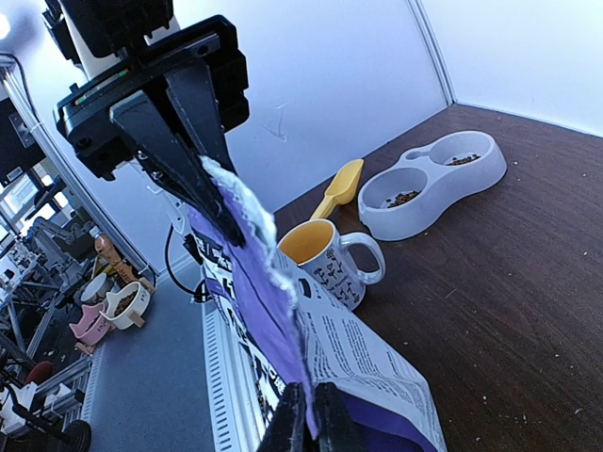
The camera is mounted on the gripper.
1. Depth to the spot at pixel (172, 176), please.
about 0.123 metres
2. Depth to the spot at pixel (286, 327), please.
about 0.095 metres
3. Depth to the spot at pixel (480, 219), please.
about 0.450 metres
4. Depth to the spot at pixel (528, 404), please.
about 0.224 metres
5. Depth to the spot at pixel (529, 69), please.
about 0.533 metres
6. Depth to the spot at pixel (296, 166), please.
about 0.820 metres
